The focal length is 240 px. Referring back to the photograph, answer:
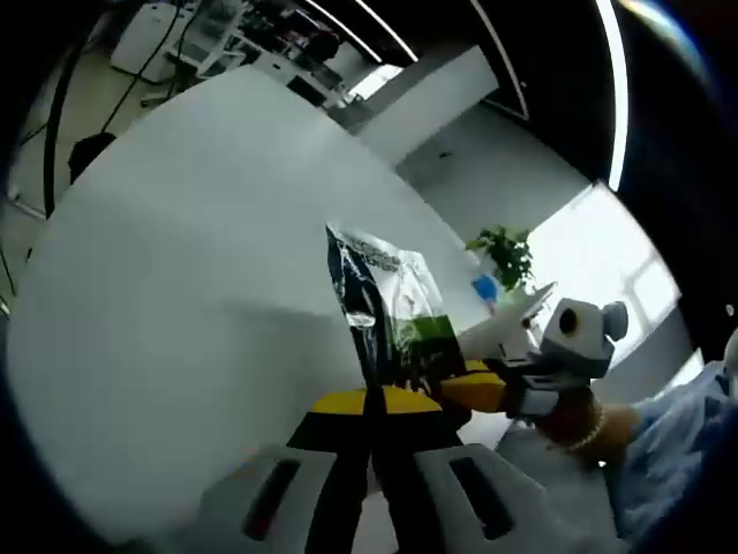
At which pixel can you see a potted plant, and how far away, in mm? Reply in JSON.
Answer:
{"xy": [505, 255], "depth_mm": 1102}

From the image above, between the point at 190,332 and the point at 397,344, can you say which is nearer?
the point at 190,332

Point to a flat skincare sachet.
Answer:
[388, 302]

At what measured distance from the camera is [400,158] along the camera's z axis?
9.686 feet

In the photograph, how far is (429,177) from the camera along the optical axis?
330.0cm

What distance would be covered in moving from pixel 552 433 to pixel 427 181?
3.562m

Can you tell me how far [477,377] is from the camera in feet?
0.506

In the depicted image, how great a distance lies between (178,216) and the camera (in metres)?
0.131

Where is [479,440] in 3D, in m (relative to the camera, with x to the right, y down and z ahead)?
(0.143, 0.221, 0.255)

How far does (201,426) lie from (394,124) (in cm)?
311.3

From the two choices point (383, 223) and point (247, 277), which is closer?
point (247, 277)

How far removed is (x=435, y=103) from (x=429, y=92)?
16.6 cm

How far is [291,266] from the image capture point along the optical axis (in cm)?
20.3

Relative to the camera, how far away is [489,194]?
272.0 centimetres

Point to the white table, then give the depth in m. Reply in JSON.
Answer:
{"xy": [173, 289], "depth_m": 0.108}

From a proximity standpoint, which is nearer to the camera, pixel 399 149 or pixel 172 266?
pixel 172 266

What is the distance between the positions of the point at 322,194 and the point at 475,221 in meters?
2.827

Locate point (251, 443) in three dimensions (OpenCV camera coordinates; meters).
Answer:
(-0.063, 0.087, 0.094)

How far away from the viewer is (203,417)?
8.4 cm

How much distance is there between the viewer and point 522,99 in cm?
211.8
